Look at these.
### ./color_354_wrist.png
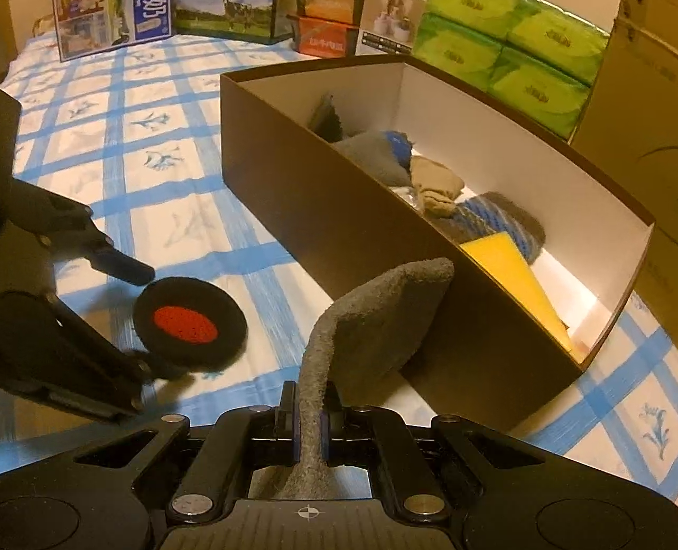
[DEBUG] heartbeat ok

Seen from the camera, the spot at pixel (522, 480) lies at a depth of 6 centimeters.
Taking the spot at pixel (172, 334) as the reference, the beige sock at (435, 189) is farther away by 14 centimeters.
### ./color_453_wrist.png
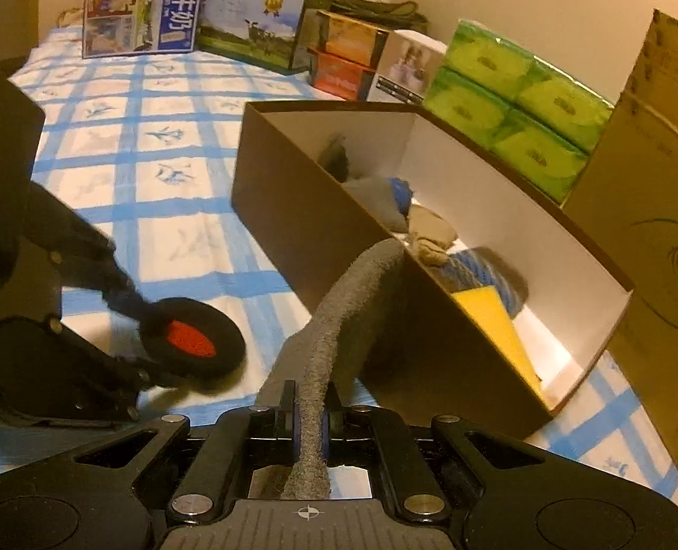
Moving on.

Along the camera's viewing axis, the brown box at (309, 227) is 30 centimeters out.
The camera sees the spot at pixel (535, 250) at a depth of 40 centimeters.
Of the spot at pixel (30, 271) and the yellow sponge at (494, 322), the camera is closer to the spot at pixel (30, 271).
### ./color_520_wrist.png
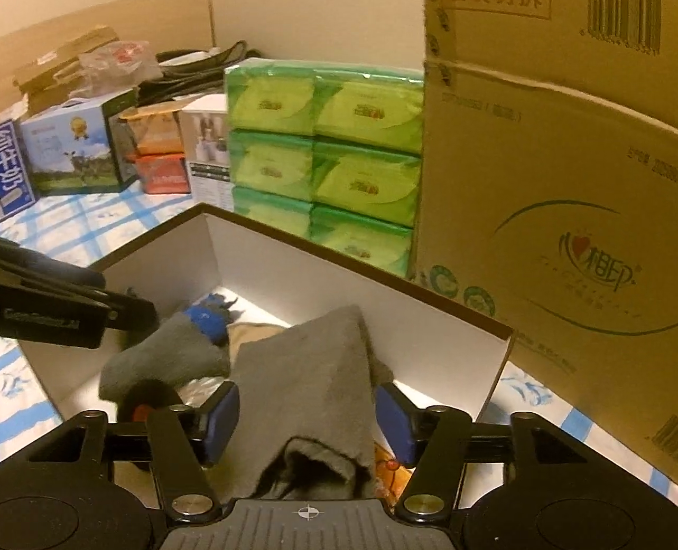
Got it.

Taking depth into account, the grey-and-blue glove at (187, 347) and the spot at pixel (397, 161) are 29 centimeters apart.
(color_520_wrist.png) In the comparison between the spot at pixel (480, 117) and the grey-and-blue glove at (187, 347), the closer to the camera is the spot at pixel (480, 117).
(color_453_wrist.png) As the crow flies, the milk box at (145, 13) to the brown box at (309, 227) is 80 centimeters.
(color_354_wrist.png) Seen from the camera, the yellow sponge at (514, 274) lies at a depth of 28 centimeters.
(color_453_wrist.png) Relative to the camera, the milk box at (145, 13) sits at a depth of 68 centimeters.
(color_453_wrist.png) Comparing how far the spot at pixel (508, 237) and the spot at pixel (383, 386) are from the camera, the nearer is the spot at pixel (383, 386).
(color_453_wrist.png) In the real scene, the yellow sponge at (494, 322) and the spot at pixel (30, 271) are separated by 32 centimeters, point to point.
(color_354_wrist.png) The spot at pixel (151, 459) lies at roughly 6 centimeters from the camera.
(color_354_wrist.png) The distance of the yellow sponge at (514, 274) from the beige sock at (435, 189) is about 14 centimeters.
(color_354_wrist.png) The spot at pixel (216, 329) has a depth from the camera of 26 centimeters.
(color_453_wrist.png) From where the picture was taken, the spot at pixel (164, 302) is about 28 centimeters away.
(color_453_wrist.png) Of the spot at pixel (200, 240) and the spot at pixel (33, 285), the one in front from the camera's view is the spot at pixel (33, 285).
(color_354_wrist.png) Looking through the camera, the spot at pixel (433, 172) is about 41 centimeters away.
